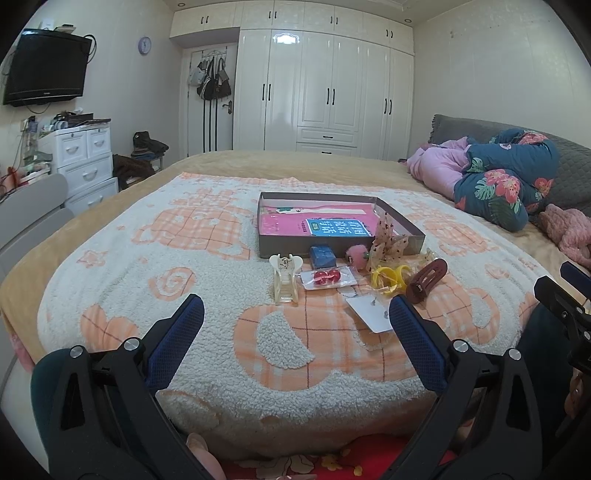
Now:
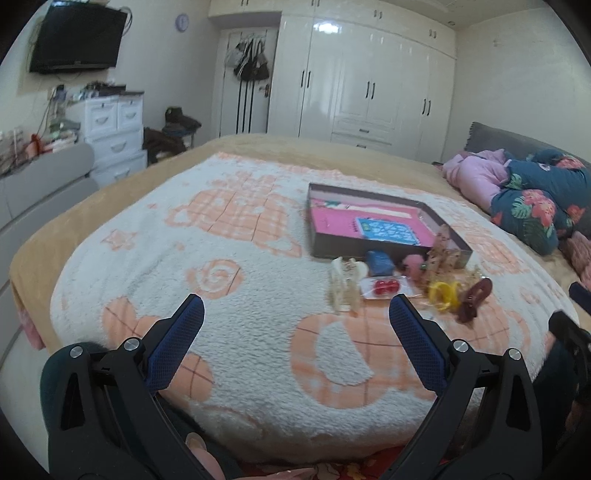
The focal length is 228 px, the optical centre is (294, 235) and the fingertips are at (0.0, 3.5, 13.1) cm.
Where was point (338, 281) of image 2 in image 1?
[275, 274]
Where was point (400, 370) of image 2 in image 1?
[342, 353]
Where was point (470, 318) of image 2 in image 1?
[421, 299]
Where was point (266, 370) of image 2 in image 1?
[213, 357]
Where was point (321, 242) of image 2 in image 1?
[265, 243]
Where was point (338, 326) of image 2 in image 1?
[277, 315]
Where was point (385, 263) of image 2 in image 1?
[327, 255]
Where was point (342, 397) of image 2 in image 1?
[284, 380]
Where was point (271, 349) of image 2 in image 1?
[217, 338]
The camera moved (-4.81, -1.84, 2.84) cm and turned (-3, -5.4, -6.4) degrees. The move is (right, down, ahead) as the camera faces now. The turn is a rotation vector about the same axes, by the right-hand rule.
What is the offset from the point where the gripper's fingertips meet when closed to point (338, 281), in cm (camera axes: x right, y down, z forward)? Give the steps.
Match in image 1: (275, 274)
Lens distortion: small
Without the rotation = (275, 274) rotated by (3, 5.4, 6.4) degrees = (293, 261)
Shift in x = 293 - 338 = -45 px
Pixels from centre = 293 - 294 = -1 px
Depth = (focal length * move right - pixels from centre * move ahead) / shift = (228 * (-4.81) - (-1) * 2.84) / (-45) = (-1096.68 - (-2.84)) / (-45) = -1093.84 / (-45) = 24.3 cm
Right of the camera = (x - centre x) * depth / focal length = (338 - 294) * 24.3 / 228 = 4.7 cm
Down from the camera = (y - centre y) * depth / focal length = (281 - 235) * 24.3 / 228 = 4.9 cm
From the fingertips = (right, down, depth) - fingertips = (4.7, 4.9, 24.3) - (0.0, 3.5, 13.1) = (4.7, 1.4, 11.2) cm
Between the fingers? no
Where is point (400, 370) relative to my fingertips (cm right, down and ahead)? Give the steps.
Match in image 1: (342, 353)
Lens distortion: too large to triangulate
Depth by eye ≈ 17.3 cm
Right of the camera ≈ 10.1 cm
Down from the camera ≈ 13.0 cm
From the fingertips = (right, down, depth) - fingertips = (10.1, 13.0, 17.3) - (0.0, 3.5, 13.1) = (10.1, 9.5, 4.2) cm
Between the fingers? no
